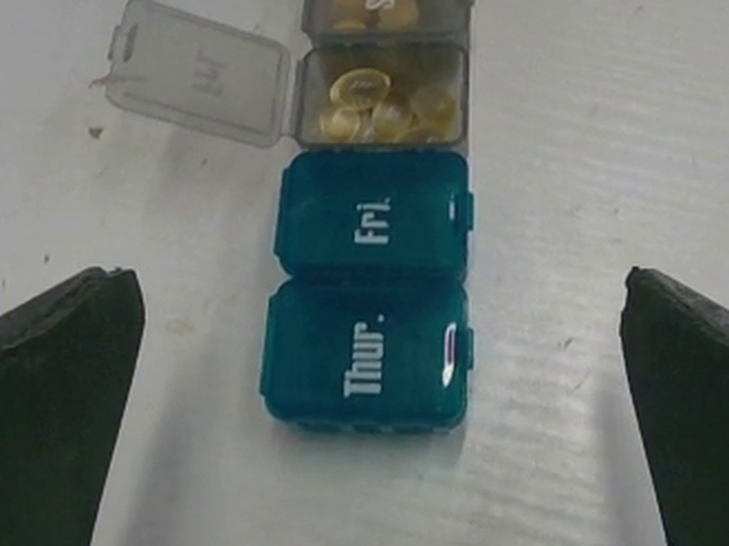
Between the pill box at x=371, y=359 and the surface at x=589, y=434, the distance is 4.9 cm.
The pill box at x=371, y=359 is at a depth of 16.7 cm.
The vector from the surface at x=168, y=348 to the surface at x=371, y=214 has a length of 5.8 cm.
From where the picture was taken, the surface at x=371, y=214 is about 17.7 cm away.
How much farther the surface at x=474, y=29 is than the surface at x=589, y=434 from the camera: 3.9 cm.
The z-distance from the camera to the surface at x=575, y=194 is 19.8 cm.
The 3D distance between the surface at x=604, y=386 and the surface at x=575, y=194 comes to 4.5 cm.
